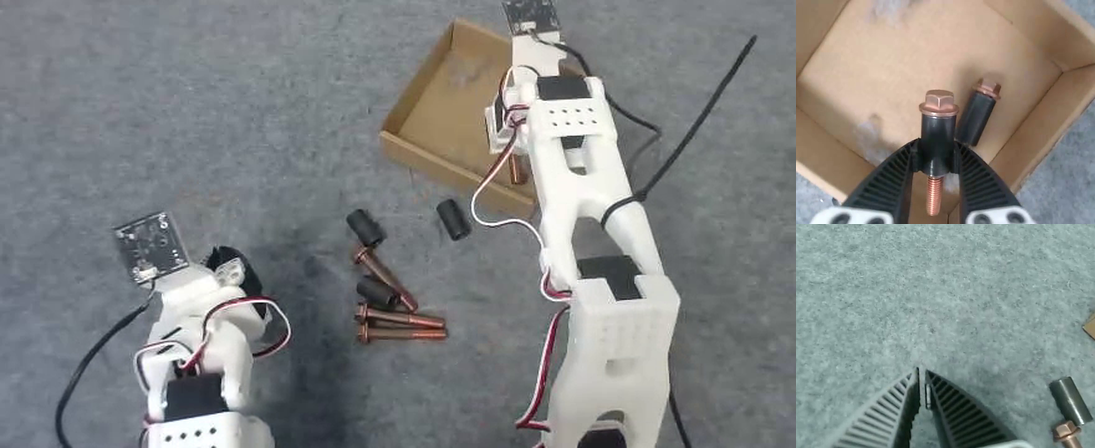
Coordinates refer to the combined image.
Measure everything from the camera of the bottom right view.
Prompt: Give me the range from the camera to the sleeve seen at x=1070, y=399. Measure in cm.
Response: 17.3

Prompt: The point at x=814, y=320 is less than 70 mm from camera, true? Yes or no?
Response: no

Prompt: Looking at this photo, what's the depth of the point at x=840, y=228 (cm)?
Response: 20.0

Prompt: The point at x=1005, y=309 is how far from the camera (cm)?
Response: 21.1

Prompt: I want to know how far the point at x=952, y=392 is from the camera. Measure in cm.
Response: 11.1

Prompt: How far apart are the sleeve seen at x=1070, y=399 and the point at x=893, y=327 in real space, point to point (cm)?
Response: 13.2

